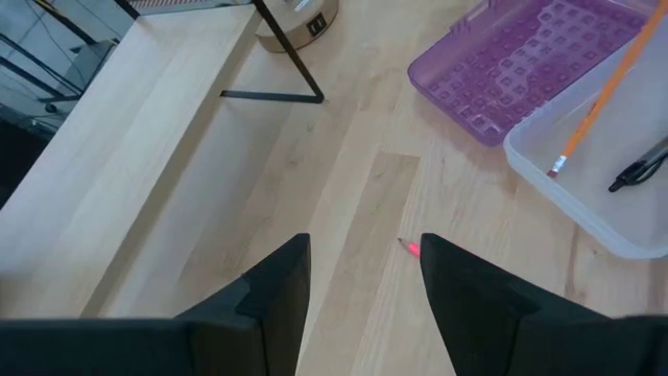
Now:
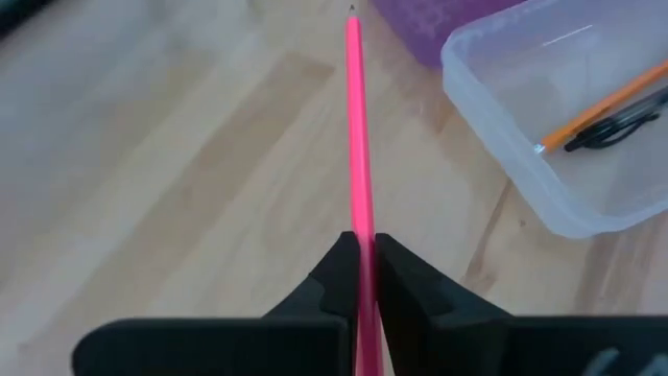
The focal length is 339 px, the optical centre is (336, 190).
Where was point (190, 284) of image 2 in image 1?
[378, 338]
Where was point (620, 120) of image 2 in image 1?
[648, 161]
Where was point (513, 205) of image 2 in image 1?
[584, 239]
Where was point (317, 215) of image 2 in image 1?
hidden
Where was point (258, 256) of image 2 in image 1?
[417, 310]
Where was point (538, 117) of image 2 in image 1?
[584, 169]
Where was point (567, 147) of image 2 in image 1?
[611, 188]
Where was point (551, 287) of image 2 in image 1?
[628, 294]
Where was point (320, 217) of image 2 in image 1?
hidden
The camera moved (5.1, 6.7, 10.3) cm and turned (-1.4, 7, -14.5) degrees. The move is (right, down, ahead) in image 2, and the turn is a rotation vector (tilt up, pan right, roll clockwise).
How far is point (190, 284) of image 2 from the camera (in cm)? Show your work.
Same point in image 1: (378, 338)
Lens distortion: small
With the camera's turn undone = (378, 338) rotated by (1.4, -7, 14.5) degrees = (300, 329)
Parallax in x = 300 − 190 = 110 px
Pixels from centre = 300 − 336 = -36 px
Depth = (focal length × move right − pixels from centre × move ahead) / parallax = (339 × 5.1 − (-36) × 10.3) / 110 = (1728.9 − (-370.8)) / 110 = 2099.7 / 110 = 19.1 cm
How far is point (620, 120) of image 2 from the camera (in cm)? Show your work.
Same point in image 1: (648, 161)
Lens distortion: small
With the camera's turn undone = (648, 161) rotated by (1.4, -7, 14.5) degrees = (578, 223)
Parallax in y = 223 − 120 = 103 px
Pixels from centre = 223 − 190 = 33 px
Depth = (focal length × move down − pixels from centre × move ahead) / parallax = (339 × 6.7 − 33 × 10.3) / 103 = (2271.3 − 339.9) / 103 = 1931.4 / 103 = 18.8 cm
